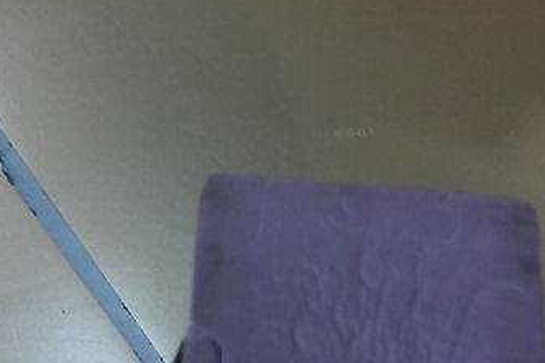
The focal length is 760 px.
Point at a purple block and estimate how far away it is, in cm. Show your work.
Location: (366, 342)
Edges: (191, 329), (544, 329)
Size in the image = 544 − 191 = 353 px
True size ≈ 5.7 cm
Distance = focal length × true size ÷ size in the image = 760 × 5.7 ÷ 353 = 12.3 cm
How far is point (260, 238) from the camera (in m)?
0.129
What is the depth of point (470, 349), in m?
0.122
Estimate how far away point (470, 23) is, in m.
0.168
